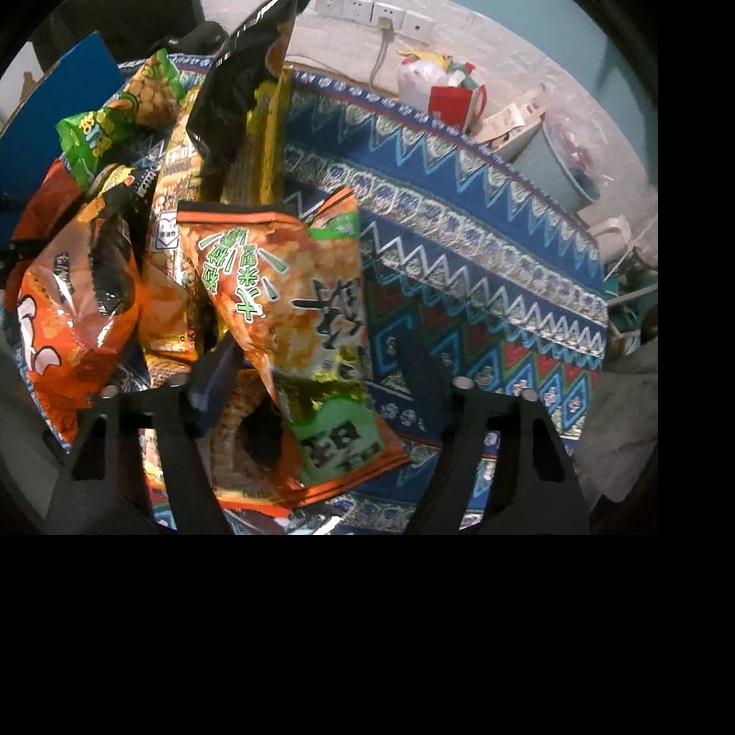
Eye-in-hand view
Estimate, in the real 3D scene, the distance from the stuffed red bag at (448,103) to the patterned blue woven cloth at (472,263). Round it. 45 cm
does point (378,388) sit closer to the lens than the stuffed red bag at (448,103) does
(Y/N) Y
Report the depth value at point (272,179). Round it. 14 cm
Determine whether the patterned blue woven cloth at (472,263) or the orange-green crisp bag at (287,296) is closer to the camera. The orange-green crisp bag
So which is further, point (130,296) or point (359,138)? Point (359,138)
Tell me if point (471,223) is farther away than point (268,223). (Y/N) Y
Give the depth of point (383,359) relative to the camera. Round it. 14 cm
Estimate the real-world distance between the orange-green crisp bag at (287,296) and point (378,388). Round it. 10 cm
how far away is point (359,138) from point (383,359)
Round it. 15 cm
